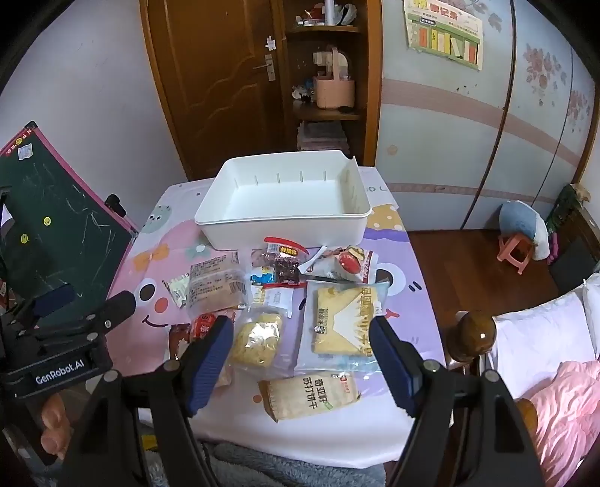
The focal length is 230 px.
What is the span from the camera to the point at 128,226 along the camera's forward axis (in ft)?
2.234

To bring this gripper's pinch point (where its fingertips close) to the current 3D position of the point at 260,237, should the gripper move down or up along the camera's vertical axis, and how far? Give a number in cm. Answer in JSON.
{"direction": "up", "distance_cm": 7.3}

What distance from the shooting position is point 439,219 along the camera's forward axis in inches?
49.03

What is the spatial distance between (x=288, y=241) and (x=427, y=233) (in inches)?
50.84

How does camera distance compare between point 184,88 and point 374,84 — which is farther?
point 184,88

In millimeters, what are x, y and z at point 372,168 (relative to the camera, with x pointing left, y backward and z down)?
(-211, -607, -262)

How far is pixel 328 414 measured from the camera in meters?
0.249

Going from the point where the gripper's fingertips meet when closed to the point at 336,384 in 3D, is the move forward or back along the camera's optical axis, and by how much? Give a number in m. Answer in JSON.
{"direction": "forward", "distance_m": 0.136}

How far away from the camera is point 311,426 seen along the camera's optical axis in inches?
9.47

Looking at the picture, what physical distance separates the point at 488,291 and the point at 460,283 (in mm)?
221

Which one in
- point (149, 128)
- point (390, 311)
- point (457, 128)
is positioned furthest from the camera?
point (149, 128)

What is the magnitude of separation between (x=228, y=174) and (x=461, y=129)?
107.0 centimetres

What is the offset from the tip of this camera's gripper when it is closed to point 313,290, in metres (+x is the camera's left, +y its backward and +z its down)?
(-0.019, -0.230, 0.014)

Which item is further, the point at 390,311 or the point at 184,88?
the point at 184,88

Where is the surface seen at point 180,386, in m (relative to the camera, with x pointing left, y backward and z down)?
(0.045, -0.069, 0.049)

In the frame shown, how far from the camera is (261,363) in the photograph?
0.284 metres

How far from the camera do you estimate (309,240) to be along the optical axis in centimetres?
40.8

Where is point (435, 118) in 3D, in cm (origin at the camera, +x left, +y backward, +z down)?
(-61.1, -75.7, -63.1)

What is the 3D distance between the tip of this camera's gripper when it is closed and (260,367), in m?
0.200

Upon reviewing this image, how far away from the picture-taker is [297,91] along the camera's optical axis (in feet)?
3.550

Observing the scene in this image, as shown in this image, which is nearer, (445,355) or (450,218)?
(445,355)

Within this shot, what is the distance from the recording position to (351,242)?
0.410m

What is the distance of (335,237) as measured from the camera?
39.9 cm

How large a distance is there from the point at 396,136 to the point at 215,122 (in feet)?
3.940

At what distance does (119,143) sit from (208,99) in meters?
0.680

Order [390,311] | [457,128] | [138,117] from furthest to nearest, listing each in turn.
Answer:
[138,117]
[457,128]
[390,311]

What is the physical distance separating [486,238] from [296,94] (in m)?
1.621
